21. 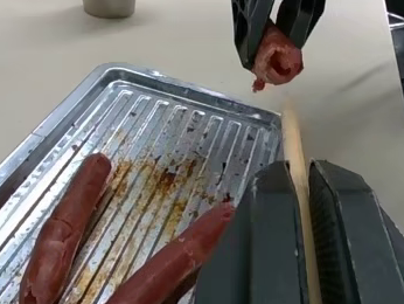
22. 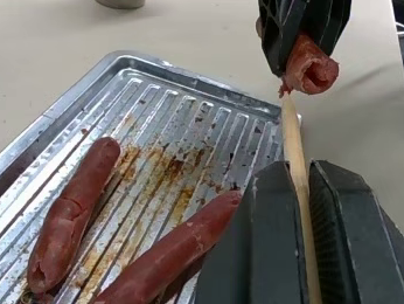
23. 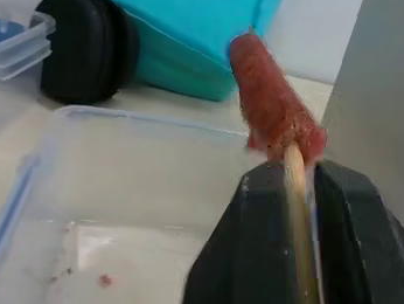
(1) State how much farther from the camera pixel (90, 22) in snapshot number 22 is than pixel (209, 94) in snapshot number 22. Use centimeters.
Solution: About 8.5 centimeters.
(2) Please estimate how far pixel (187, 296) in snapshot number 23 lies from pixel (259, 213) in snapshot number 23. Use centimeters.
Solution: About 1.6 centimeters.
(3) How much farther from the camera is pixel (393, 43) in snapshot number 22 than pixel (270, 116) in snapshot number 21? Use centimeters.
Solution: 17.3 centimeters.
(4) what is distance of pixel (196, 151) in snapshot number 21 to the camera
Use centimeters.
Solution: About 28.6 centimeters.
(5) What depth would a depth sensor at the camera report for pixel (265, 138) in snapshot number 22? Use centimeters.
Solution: About 29.8 centimeters.
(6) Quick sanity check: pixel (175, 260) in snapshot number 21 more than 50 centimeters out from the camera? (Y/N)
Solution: N.
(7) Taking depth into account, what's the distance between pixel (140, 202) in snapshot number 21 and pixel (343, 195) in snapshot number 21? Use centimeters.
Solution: About 18.6 centimeters.
